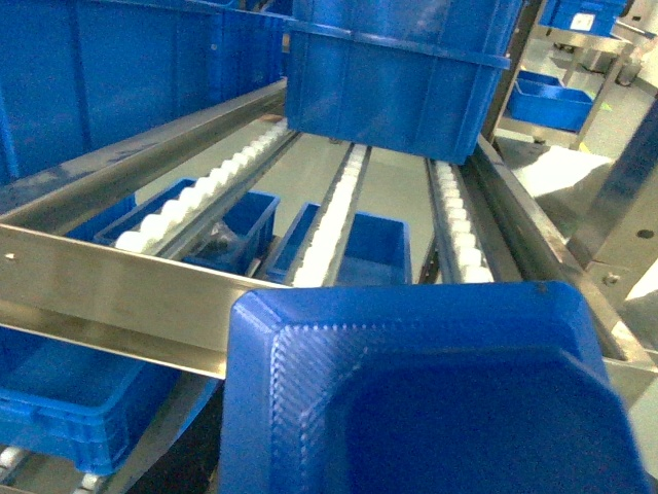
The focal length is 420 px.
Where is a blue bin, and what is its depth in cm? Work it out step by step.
Position in the image: (398, 76)
Endpoints: (289, 71), (497, 82)
Apparent span = √((497 - 289)² + (82 - 71)²) = 208 px
Actual span ≈ 31.8 cm
Depth = focal length × actual span / apparent span = 420 × 31.8 / 208 = 64.2 cm
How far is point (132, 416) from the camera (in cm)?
68.3
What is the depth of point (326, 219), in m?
0.43
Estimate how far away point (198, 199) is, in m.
0.43
